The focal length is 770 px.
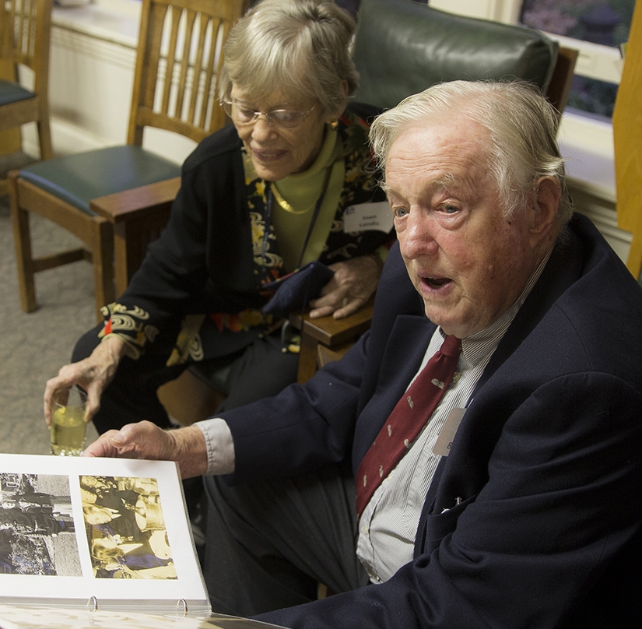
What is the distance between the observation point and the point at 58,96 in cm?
396

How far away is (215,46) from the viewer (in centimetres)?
251

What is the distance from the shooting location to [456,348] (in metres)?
1.15

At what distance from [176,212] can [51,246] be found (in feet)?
5.82

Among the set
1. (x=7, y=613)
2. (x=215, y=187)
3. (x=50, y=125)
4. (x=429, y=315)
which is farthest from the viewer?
(x=50, y=125)

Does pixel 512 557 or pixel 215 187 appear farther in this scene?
pixel 215 187

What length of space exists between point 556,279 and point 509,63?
0.92 m

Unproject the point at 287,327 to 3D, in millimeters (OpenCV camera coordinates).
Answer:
(-80, 31, 1837)

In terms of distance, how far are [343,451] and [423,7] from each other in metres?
1.25

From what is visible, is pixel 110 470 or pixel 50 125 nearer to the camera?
pixel 110 470

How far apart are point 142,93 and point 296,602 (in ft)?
6.51

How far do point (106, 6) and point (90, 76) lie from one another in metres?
0.42

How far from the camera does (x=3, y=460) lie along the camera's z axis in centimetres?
104

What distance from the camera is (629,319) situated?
97 cm

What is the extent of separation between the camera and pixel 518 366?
37.3 inches

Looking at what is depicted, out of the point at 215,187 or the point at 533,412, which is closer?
the point at 533,412

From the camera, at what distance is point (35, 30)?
3.23 metres

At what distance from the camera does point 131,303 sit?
70.4 inches

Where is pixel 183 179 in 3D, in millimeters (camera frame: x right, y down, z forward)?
(-318, -311, 1781)

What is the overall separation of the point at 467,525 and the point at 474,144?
0.49m

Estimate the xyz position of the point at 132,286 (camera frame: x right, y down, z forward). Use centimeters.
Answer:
(-45, -7, 183)

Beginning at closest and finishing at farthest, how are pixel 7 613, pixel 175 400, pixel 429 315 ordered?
pixel 7 613 → pixel 429 315 → pixel 175 400

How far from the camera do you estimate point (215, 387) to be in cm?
191
